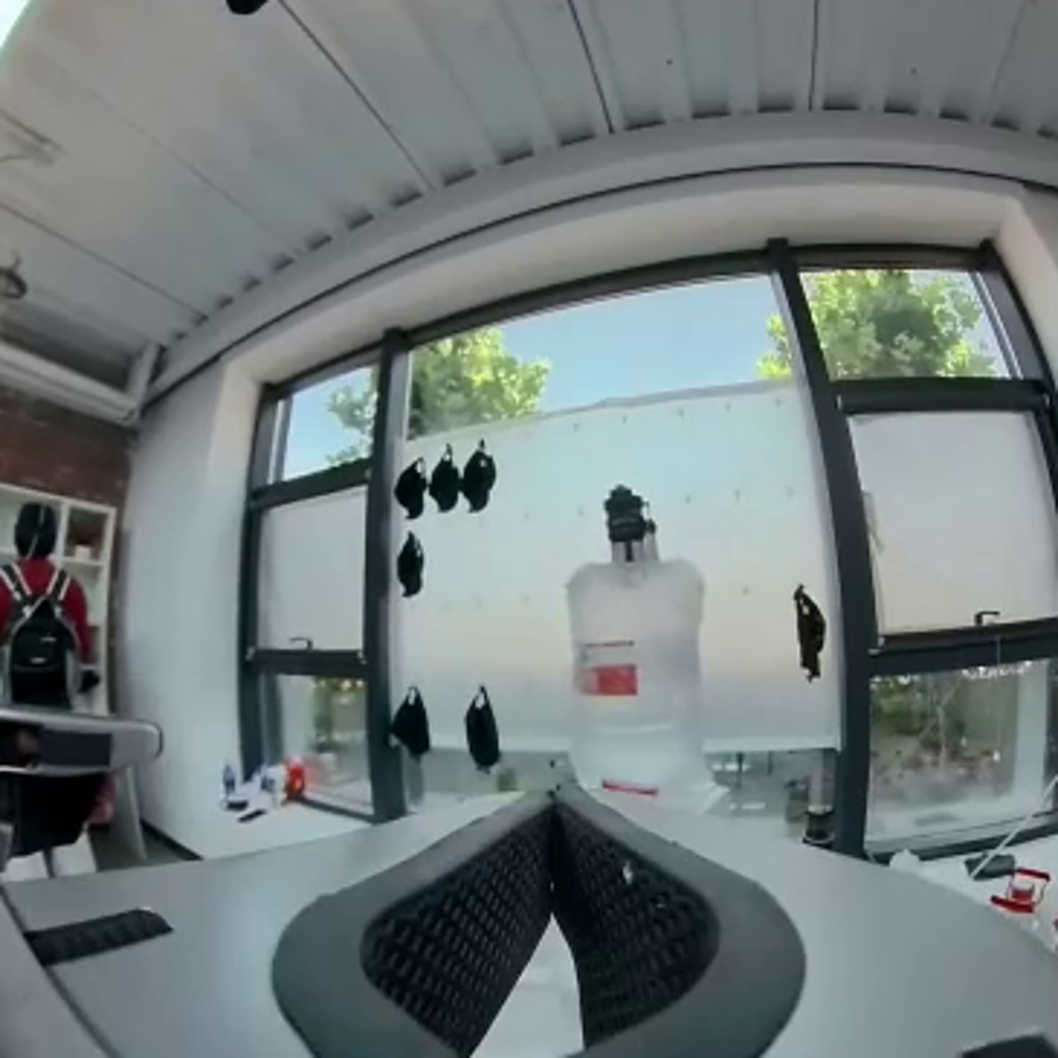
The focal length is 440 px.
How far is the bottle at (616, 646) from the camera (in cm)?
83.7
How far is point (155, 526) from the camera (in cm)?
192.9
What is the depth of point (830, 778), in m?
1.200
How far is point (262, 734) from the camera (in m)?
1.946
